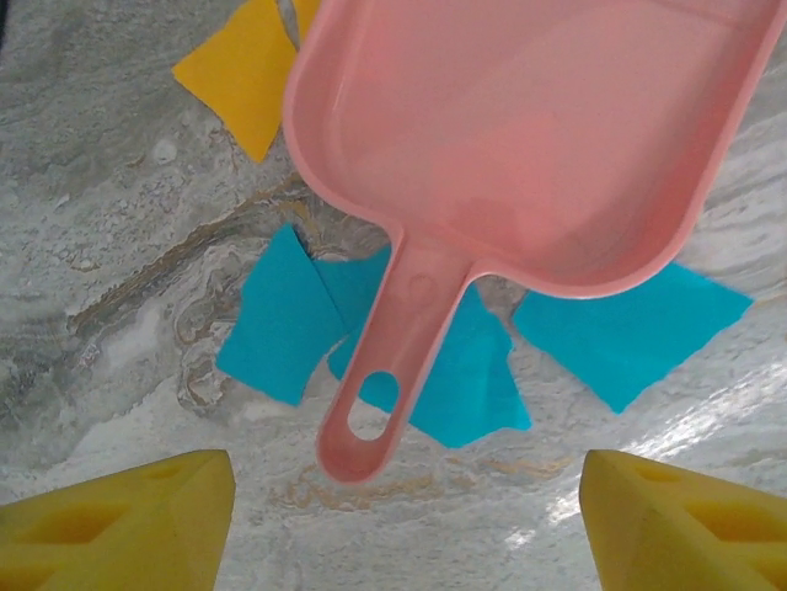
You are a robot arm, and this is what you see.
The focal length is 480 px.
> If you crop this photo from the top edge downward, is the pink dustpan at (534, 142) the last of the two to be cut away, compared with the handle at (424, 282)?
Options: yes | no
no
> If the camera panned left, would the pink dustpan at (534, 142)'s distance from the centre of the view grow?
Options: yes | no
yes
